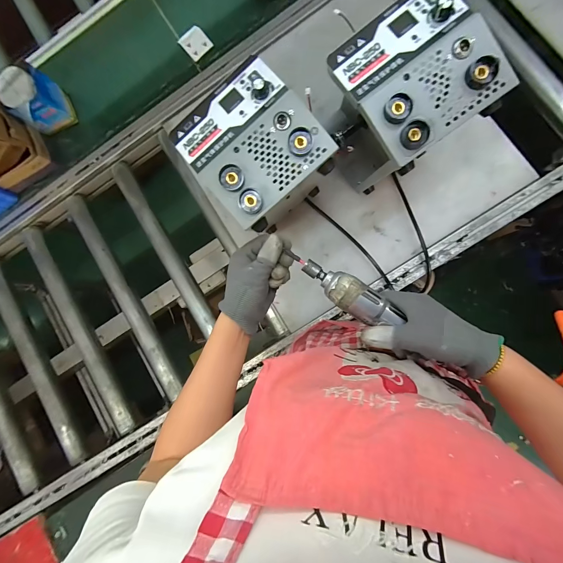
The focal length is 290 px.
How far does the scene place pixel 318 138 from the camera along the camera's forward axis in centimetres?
35.2

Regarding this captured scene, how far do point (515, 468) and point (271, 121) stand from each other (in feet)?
1.296

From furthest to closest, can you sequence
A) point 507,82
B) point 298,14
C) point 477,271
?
point 477,271 → point 298,14 → point 507,82

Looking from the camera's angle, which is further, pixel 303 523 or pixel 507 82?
pixel 507 82

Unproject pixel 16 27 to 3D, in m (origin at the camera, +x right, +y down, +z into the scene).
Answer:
(-0.828, -0.794, 0.898)

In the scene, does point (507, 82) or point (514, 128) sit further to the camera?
point (514, 128)

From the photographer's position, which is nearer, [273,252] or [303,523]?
[303,523]

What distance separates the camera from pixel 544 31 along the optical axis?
1.941 feet

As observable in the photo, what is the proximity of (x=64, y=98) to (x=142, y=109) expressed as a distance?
0.186 meters

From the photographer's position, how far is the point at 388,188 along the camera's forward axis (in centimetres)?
59.9

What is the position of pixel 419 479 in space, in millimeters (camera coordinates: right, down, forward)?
(86, 124, 179)

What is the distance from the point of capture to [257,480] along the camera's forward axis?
0.612ft

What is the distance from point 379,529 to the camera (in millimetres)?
165

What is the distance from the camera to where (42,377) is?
2.397ft

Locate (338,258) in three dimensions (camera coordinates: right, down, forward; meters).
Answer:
(0.125, -0.050, 0.627)

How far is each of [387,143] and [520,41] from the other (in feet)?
1.824

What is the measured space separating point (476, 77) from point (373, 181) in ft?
0.882

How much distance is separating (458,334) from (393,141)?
0.769 ft

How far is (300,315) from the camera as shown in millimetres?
628

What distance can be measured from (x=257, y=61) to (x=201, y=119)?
3.98 inches

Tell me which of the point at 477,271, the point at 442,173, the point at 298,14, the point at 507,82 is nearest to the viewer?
the point at 507,82

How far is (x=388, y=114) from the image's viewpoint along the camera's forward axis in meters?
0.339

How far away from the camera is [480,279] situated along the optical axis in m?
1.224
